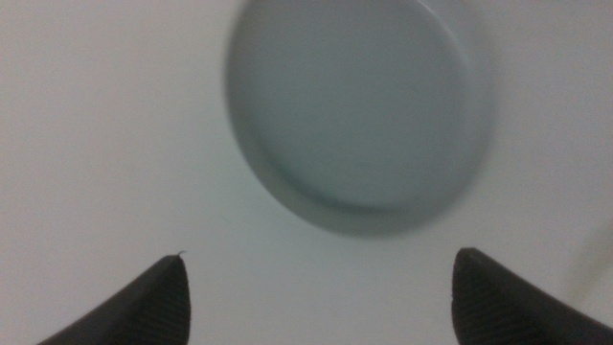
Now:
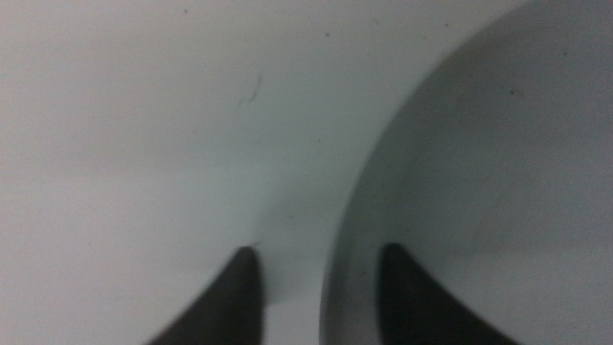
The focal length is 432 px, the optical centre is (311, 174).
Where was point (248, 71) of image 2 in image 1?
out of view
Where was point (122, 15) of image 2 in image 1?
out of view
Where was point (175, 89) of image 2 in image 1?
out of view
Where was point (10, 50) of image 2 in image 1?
out of view
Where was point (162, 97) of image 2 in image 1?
out of view
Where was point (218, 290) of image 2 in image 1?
on the gripper
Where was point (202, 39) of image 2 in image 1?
out of view
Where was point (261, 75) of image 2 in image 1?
out of view
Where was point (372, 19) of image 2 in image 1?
out of view
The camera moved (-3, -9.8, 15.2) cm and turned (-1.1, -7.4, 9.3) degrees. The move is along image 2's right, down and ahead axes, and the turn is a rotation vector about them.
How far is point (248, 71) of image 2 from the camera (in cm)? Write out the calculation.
Same point in image 1: out of view, so can't triangulate
Estimated depth ≈ 14.3 cm
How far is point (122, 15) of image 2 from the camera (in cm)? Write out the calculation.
Same point in image 1: out of view, so can't triangulate
Estimated depth ≈ 14.3 cm
